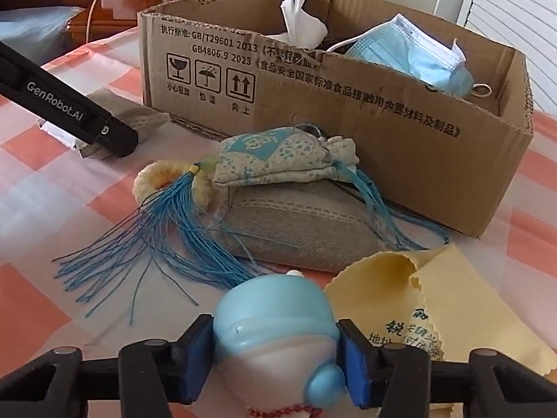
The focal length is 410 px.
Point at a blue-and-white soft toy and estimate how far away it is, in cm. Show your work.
Pixel: (276, 331)
Edge pixels: (215, 358), (336, 345)
Size in pixels = sqrt((336 - 215)^2 + (358 - 345)^2) = 122 px
True size ≈ 3.7 cm
Depth = focal length * true size / size in pixels = 410 * 3.7 / 122 = 12.4 cm
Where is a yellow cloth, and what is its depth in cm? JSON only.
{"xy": [427, 299], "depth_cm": 16.0}
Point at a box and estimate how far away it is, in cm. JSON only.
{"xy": [443, 156], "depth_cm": 20.5}
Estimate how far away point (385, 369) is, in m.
0.094
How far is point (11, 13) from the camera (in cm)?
71.7
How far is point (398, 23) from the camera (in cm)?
32.5
